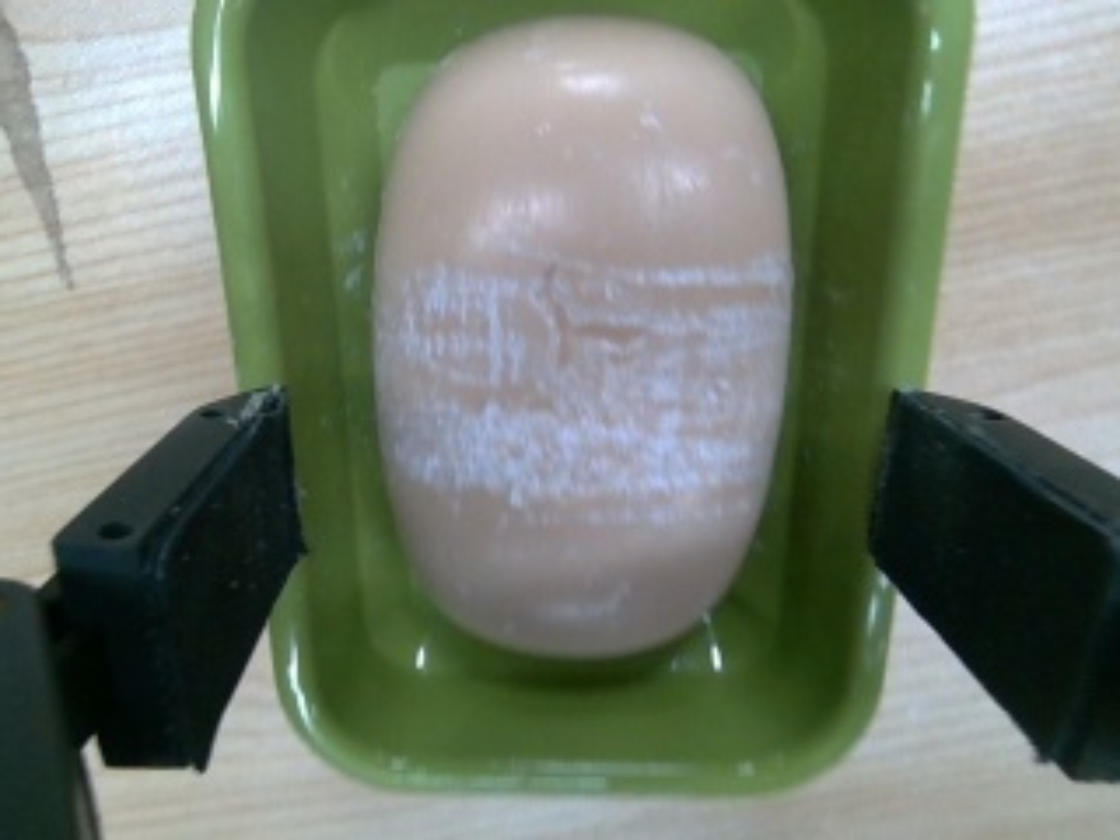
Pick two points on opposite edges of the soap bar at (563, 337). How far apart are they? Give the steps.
Physical size ≈ 4.7 cm
Edges: (376, 337), (785, 337)
Size in the image = 785 - 376 = 409 px
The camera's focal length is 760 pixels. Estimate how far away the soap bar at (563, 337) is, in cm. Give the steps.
Distance from the camera = focal length * physical size / size in the image = 760 * 4.7 / 409 = 8.7 cm
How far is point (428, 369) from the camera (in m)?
0.087
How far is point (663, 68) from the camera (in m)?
0.082
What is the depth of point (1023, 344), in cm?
13.2
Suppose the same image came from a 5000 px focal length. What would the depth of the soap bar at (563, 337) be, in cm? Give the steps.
Distance from the camera = focal length * physical size / size in the image = 5000 * 4.7 / 409 = 57.5 cm
